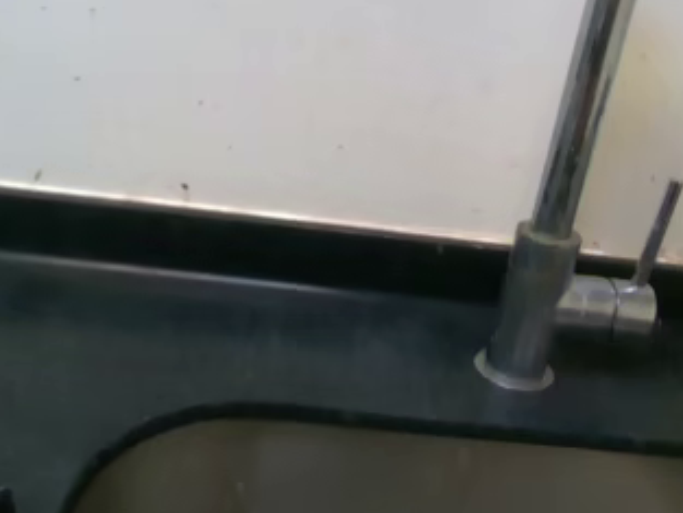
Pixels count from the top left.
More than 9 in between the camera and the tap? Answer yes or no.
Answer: yes
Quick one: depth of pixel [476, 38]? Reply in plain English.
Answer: Relative to the camera, pixel [476, 38] sits at a depth of 16.5 in.
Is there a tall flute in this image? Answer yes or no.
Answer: no
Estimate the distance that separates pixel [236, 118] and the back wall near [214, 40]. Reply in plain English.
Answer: The Euclidean distance from pixel [236, 118] to the back wall near [214, 40] measures 1.8 in.
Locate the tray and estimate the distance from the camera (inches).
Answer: I can't find the tray in this picture.
